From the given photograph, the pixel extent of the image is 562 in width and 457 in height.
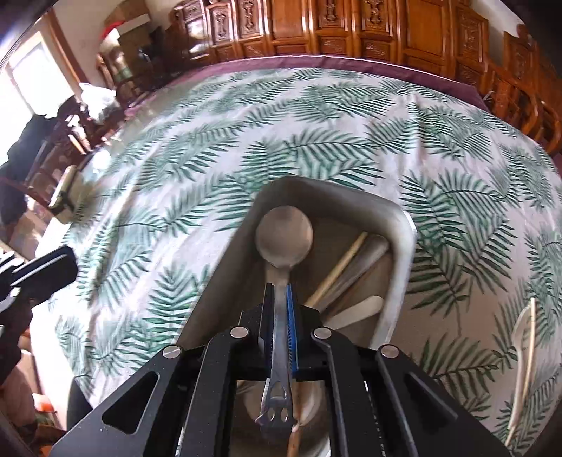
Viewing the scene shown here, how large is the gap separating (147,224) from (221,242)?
130mm

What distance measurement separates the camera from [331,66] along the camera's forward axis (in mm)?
680

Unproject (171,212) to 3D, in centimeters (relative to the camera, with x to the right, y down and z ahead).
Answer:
(-14.1, -3.3, 25.7)

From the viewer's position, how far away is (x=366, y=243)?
7.17 inches

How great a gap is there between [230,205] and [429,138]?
0.986 feet

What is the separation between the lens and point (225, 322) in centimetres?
16.7

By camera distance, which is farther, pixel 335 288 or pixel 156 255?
pixel 156 255

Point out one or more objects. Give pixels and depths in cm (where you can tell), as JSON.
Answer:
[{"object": "metal tray", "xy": [232, 247], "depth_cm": 15.4}, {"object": "metal spoon", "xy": [285, 235], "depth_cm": 16.0}, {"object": "white spoon", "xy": [523, 338]}]

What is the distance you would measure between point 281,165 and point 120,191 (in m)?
0.31

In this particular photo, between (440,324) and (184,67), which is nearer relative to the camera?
(440,324)

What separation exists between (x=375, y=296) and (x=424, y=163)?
18.9 centimetres

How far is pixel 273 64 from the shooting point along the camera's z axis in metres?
0.79

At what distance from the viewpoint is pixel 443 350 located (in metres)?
0.13

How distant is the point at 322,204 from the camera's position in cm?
18.2

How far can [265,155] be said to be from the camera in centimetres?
27.1

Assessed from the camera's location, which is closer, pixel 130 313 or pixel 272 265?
pixel 272 265

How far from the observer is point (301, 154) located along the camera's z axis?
0.26m

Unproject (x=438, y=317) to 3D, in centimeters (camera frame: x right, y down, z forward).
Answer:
(13.8, 7.0, 14.1)
